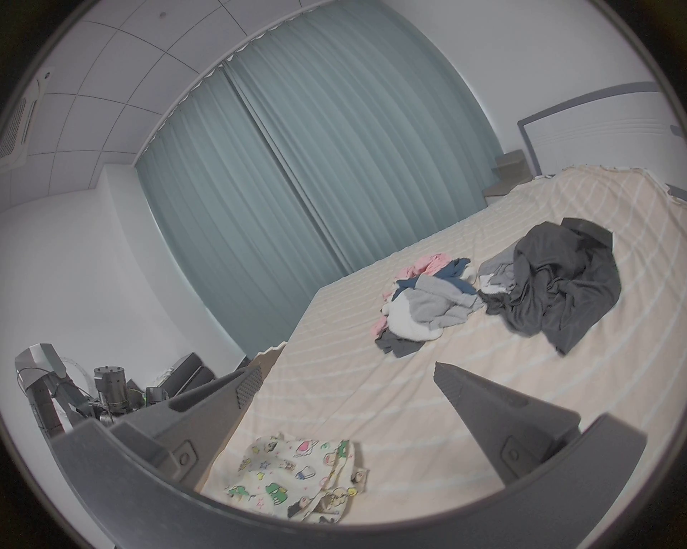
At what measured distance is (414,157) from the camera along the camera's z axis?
4.017 feet

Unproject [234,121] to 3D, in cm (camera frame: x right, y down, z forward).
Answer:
(-94.4, -132.8, 118.1)

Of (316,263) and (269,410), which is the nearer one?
(269,410)

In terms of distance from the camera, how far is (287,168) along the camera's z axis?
1.30 meters

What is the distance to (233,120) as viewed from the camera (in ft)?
3.85

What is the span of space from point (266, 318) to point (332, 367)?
1.51 meters

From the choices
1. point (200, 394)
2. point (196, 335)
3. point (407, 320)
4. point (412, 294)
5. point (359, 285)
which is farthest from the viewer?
point (196, 335)

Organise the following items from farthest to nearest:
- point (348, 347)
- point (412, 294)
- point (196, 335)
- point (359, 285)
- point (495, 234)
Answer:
point (196, 335) → point (359, 285) → point (495, 234) → point (348, 347) → point (412, 294)

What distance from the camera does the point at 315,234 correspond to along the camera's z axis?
1486mm

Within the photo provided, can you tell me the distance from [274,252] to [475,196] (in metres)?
1.79

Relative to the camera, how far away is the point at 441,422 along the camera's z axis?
0.25 meters

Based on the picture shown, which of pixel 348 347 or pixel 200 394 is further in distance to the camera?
pixel 348 347

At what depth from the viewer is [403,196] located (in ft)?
4.36

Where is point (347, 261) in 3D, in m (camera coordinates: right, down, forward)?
(0.033, -0.108, 1.514)

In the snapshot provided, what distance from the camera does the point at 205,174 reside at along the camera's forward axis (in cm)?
134.8

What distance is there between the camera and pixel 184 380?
1219 millimetres

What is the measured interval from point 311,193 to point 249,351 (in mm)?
1907

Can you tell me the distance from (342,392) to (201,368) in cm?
183.4

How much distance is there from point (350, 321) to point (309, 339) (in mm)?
213

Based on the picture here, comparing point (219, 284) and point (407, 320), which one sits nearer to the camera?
point (407, 320)

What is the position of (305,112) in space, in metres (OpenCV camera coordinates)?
(-0.295, -1.273, 1.157)

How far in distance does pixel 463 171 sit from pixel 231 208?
6.564 feet

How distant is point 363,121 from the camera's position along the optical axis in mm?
1164
